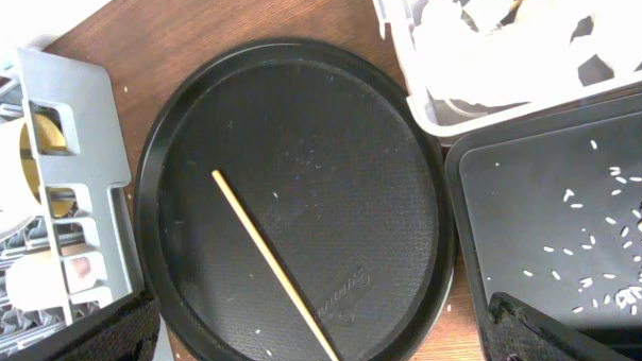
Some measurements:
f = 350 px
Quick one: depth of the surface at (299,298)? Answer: 34.8 cm
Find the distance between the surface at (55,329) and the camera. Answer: 48.8 cm
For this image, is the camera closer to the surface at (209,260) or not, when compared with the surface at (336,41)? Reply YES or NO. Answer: NO
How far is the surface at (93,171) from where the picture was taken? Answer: 39.8 cm
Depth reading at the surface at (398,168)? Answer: 30.9 cm
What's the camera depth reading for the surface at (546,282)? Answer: 26.6 cm
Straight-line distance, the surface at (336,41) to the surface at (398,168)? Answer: 13.7 cm
